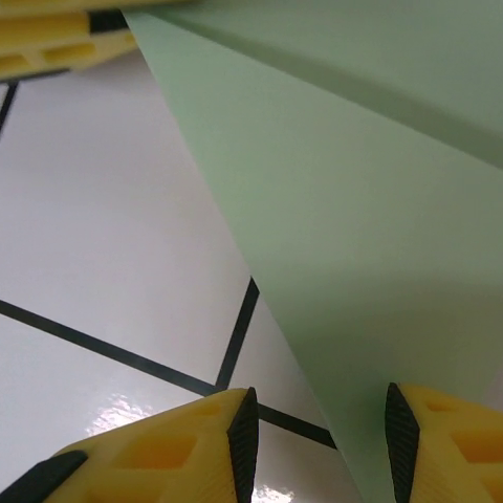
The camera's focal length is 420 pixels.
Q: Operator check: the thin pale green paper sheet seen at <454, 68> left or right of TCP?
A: Right.
